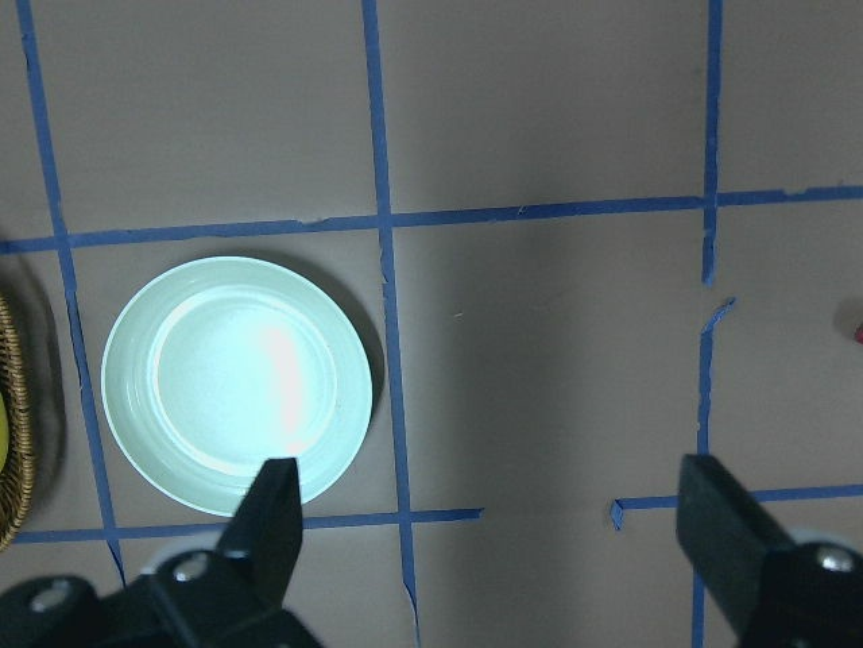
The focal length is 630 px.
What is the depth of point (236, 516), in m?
0.118
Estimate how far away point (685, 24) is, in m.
0.437
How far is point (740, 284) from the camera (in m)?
0.474
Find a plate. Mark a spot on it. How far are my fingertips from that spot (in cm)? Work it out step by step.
Where the fingertips would meet: at (487, 474), depth ≈ 15.9 cm
Plate: at (235, 367), depth ≈ 48.0 cm
Forward = object depth − fingertip depth = 48.0 − 15.9 = 32.1 cm
Right of the fingertips ≈ -16.9 cm
Down from the fingertips ≈ -0.3 cm
Distance = √(forward² + right² + down²) = √(32.1² + (-16.9)² + (-0.3)²) = 36.3 cm
